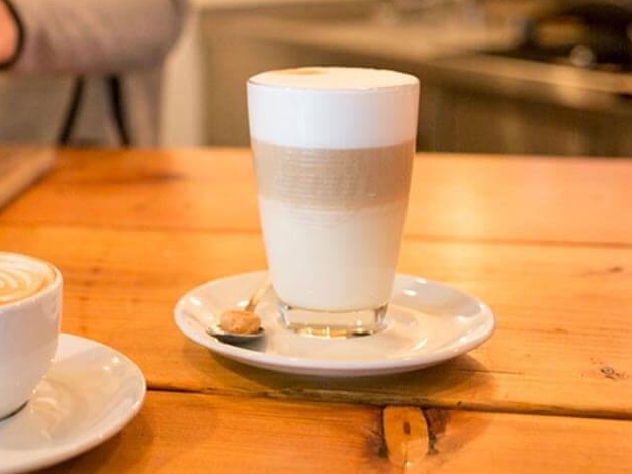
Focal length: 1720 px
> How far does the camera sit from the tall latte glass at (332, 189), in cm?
79.6 cm
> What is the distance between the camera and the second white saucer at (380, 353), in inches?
30.9 in
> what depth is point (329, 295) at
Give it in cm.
81.2 cm
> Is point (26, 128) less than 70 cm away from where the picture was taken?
No
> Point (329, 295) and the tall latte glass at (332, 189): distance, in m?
0.053 m
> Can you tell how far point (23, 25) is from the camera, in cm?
128.2 cm
